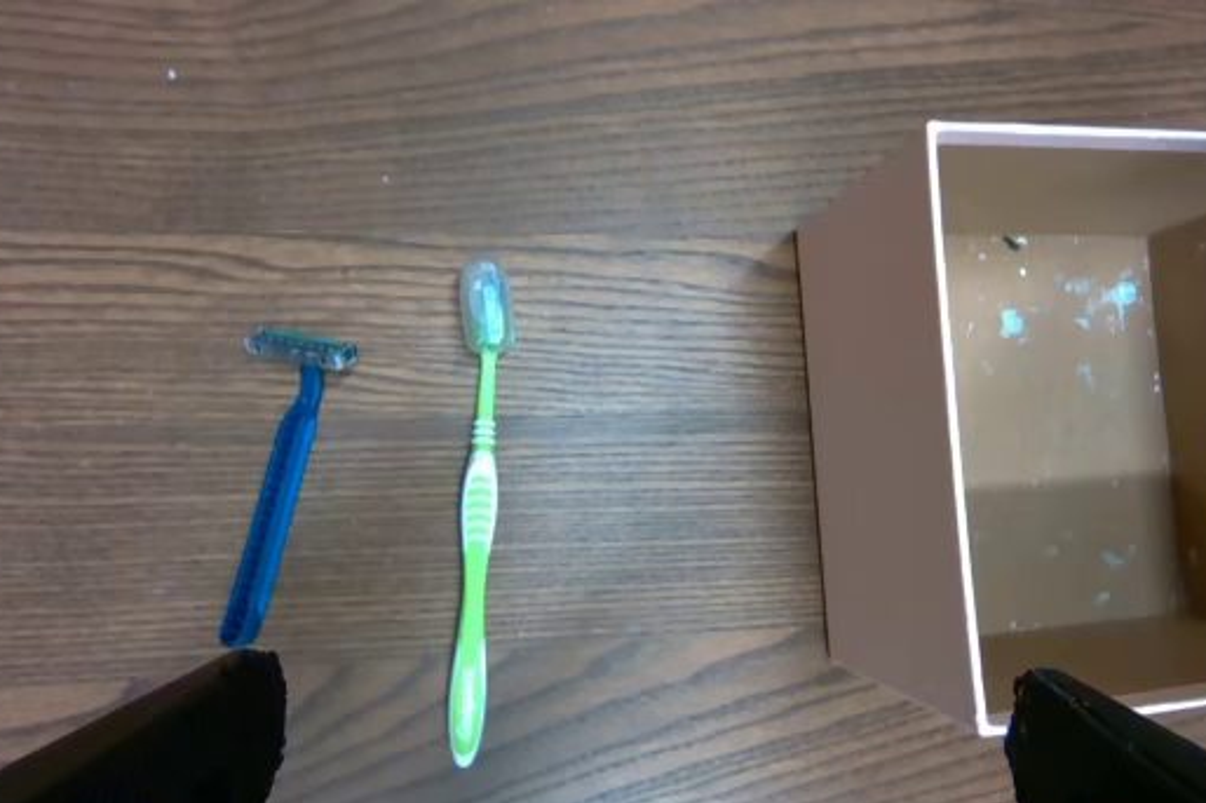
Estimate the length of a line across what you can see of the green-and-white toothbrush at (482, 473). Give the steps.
True size ≈ 18.6 cm
Edges: (475, 757), (489, 260)
Size in pixels = sqrt((489 - 475)^2 + (757 - 260)^2) = 497 px
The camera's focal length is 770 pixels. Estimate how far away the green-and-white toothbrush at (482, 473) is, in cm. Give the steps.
Depth = focal length * true size / size in pixels = 770 * 18.6 / 497 = 28.8 cm
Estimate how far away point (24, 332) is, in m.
0.27
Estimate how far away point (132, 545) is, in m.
0.27
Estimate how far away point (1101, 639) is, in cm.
31.0
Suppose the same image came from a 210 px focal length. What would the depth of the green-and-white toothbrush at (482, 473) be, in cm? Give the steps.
Depth = focal length * true size / size in pixels = 210 * 18.6 / 497 = 7.9 cm
